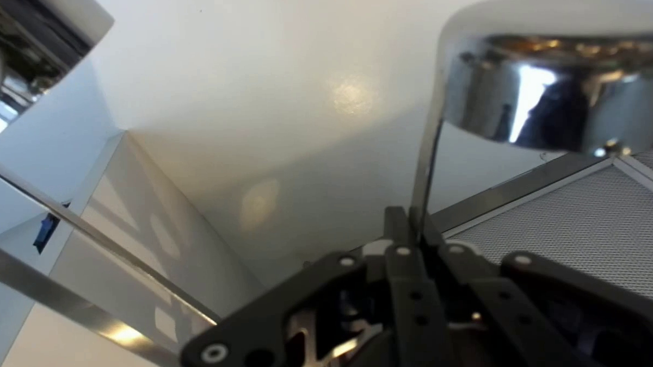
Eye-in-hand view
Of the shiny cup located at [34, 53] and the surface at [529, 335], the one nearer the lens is the surface at [529, 335].
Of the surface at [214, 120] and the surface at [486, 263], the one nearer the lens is the surface at [486, 263].
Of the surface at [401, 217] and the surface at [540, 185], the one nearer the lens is the surface at [401, 217].
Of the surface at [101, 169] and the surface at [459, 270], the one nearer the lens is the surface at [459, 270].
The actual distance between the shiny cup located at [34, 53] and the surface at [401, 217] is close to 0.137 metres.
